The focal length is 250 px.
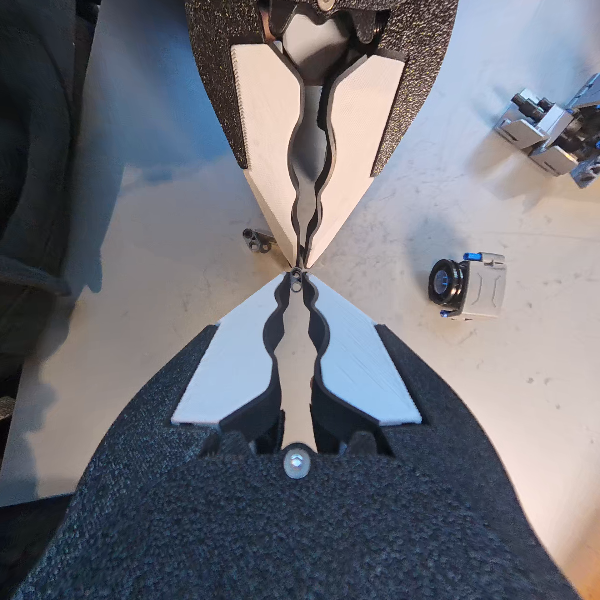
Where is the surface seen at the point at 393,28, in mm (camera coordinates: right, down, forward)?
(32, -94, 87)

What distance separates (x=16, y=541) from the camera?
160mm

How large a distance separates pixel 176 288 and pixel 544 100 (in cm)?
28.5

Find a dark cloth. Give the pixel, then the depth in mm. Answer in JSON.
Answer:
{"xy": [35, 156], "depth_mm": 142}

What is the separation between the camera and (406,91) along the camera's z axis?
9.9cm

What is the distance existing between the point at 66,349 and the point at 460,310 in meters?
0.268

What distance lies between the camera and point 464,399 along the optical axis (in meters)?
0.182

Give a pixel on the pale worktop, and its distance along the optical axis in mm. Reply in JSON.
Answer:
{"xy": [500, 387], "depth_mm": 182}

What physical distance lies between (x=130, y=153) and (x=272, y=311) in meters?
0.176

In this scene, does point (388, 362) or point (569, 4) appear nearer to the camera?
point (388, 362)

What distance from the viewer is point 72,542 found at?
1.74 inches

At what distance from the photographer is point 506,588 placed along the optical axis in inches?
1.47

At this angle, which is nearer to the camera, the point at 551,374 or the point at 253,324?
the point at 253,324

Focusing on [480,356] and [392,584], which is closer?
[392,584]

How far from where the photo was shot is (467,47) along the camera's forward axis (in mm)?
184

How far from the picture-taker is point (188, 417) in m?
0.064

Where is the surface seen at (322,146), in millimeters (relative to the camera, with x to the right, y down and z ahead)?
(16, -111, 183)

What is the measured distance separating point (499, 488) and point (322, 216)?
0.389 ft

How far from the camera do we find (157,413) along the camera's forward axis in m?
0.065
